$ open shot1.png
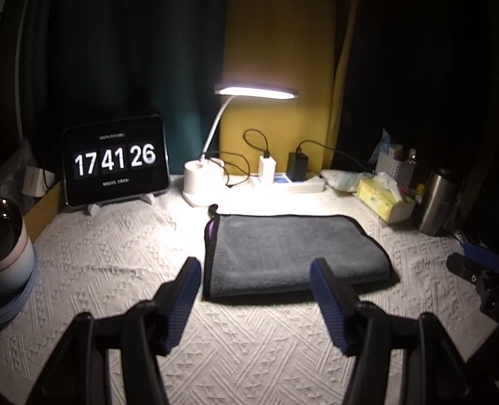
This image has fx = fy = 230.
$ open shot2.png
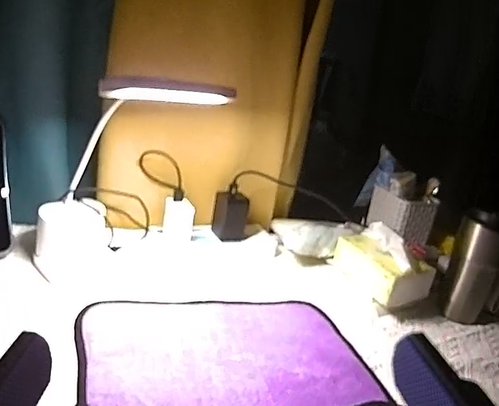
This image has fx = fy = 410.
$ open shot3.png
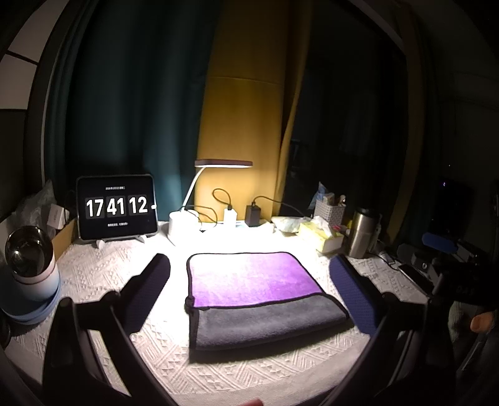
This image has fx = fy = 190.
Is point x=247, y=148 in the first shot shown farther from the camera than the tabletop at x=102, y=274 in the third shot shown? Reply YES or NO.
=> YES.
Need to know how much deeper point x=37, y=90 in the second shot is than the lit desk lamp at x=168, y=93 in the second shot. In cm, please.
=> 11.1cm.
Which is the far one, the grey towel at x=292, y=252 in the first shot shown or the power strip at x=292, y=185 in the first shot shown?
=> The power strip.
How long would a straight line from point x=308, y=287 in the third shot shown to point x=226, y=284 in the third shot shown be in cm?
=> 19.1cm.
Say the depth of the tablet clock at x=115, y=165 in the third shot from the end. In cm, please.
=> 42.9cm.
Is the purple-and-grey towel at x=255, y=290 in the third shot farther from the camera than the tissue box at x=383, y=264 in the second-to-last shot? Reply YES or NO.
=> NO.
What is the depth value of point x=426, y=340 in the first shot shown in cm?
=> 4.6cm.
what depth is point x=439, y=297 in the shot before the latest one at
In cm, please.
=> 57.0cm.
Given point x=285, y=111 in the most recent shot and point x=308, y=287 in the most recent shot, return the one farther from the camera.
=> Point x=285, y=111 in the most recent shot.
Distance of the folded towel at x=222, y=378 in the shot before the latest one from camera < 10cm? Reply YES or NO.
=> NO.
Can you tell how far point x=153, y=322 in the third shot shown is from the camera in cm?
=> 25.2cm.
